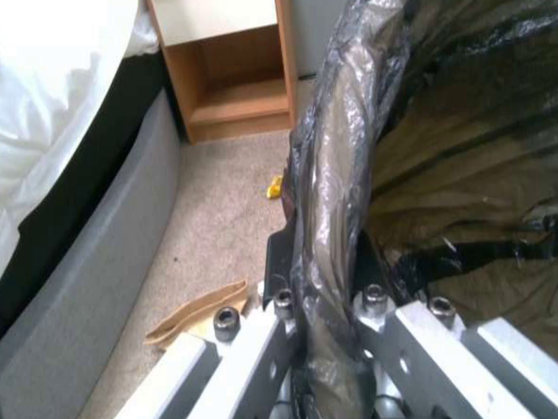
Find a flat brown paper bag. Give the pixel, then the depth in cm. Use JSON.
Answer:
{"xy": [199, 310], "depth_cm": 70.2}

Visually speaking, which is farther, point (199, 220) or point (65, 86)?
point (199, 220)

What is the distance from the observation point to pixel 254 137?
1151 mm

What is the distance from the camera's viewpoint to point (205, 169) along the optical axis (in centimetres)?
107.4

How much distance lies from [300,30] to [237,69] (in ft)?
0.98

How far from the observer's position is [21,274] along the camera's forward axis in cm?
51.4

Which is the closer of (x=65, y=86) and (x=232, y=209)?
(x=65, y=86)

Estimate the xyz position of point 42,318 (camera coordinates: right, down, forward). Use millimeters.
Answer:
(-391, 135, 523)

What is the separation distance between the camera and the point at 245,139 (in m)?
1.15

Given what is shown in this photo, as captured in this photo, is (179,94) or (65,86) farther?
(179,94)

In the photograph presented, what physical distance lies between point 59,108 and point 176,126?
641 mm

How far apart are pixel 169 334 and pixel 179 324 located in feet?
0.08

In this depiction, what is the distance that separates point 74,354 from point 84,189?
24.0cm

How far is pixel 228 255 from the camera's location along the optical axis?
2.671 feet

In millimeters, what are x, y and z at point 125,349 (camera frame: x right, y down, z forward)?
(-333, 228, 682)

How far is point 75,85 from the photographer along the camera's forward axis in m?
0.57

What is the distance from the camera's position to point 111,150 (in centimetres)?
73.6

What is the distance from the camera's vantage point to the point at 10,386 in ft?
1.56
